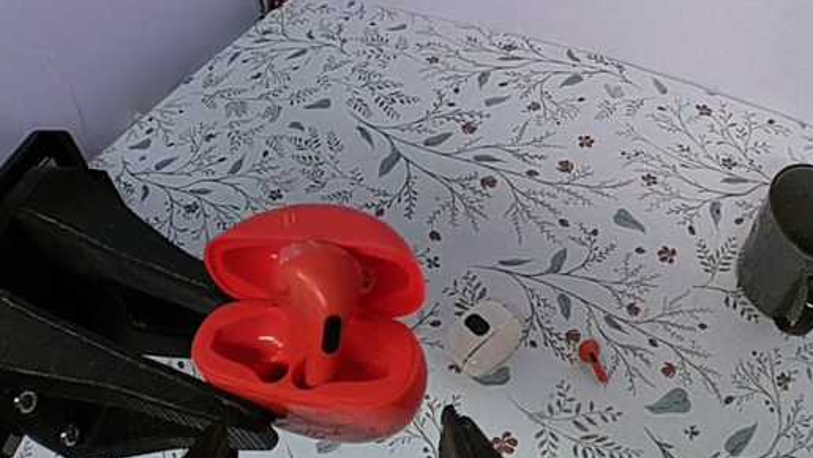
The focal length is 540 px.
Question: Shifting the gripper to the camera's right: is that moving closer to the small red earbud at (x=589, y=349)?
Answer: yes

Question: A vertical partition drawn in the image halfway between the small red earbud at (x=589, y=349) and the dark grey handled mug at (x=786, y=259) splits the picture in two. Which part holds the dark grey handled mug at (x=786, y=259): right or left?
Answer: right

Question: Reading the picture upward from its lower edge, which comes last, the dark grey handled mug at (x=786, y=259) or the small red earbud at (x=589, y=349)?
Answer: the dark grey handled mug

